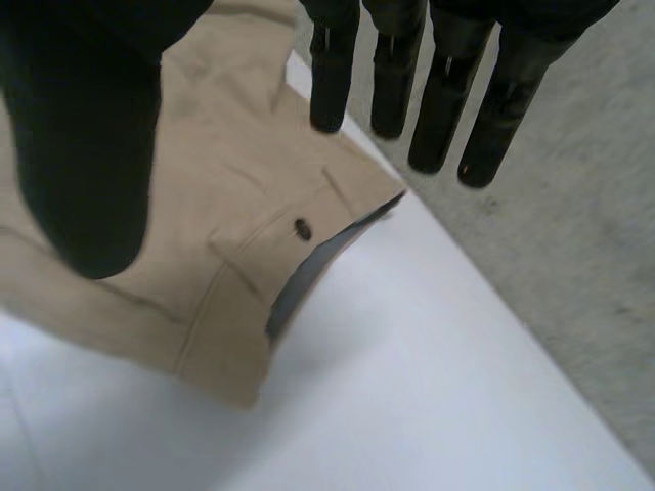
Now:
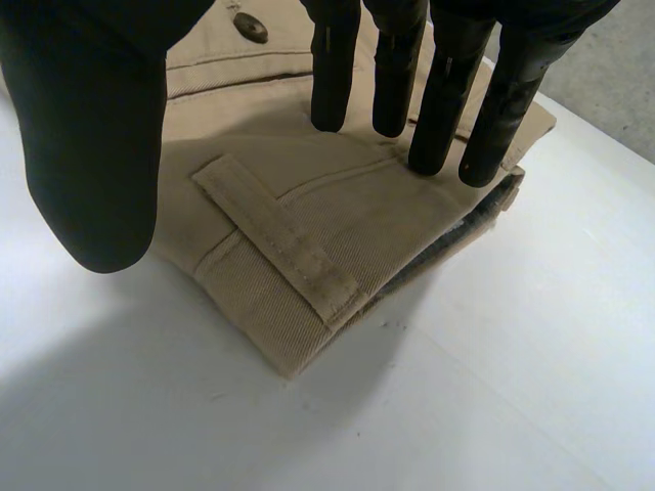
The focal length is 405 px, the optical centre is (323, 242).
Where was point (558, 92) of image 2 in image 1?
[498, 283]
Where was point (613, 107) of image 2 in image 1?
[544, 315]
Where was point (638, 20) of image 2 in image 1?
[575, 247]
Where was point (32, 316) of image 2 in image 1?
out of view
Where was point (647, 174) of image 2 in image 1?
[559, 393]
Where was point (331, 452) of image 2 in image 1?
out of view
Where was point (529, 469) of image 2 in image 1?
out of view
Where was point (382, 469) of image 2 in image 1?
out of view
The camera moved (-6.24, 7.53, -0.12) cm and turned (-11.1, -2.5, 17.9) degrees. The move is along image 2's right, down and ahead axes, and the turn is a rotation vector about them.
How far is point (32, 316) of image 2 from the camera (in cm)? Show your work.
In image 1: out of view, so can't triangulate
Depth ≈ 11.1 cm
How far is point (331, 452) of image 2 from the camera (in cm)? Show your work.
In image 1: out of view, so can't triangulate
Depth ≈ 11.9 cm
